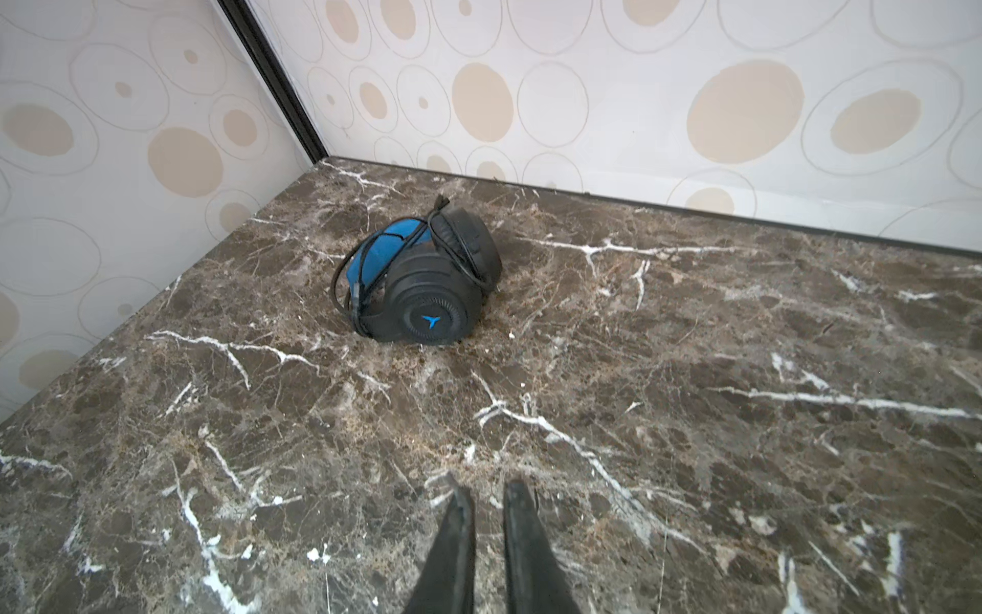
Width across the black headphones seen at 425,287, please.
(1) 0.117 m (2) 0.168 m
(2) 0.168 m
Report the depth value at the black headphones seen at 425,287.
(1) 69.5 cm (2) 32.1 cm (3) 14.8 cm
(2) 32.1 cm
